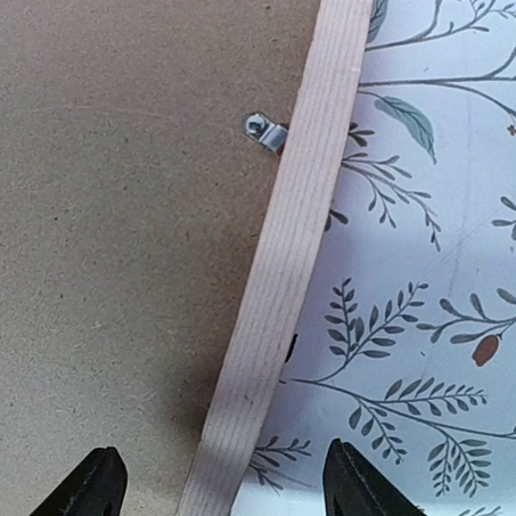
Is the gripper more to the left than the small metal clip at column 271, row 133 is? yes
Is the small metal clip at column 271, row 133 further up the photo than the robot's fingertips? yes
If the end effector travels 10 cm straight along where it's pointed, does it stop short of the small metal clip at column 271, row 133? no
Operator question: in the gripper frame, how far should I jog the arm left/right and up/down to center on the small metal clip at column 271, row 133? 1.6 cm to the right, 7.6 cm up
